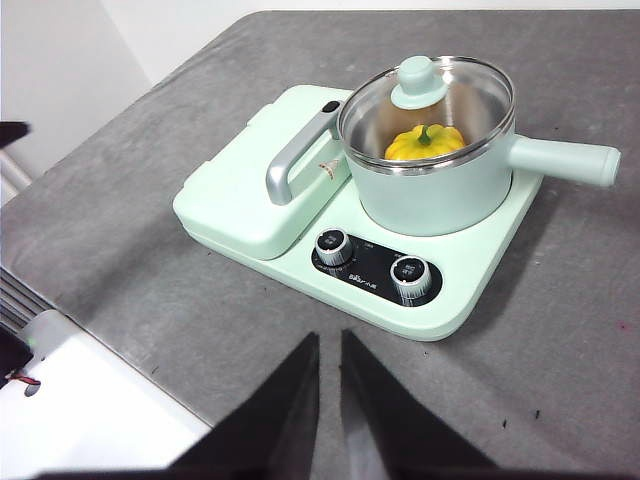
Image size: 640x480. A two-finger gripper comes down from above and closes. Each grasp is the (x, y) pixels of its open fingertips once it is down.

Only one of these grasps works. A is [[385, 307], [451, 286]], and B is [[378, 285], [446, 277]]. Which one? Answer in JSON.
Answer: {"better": "B", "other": "slips"}

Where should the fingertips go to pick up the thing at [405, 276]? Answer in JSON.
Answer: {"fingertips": [[382, 287], [442, 275]]}

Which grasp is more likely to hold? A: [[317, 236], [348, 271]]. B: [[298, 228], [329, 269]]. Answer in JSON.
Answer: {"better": "A", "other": "slips"}

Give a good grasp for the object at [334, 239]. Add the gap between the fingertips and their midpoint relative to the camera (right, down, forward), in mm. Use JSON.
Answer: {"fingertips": [[314, 232], [358, 271]], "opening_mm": 75, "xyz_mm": [7, 12, 445]}

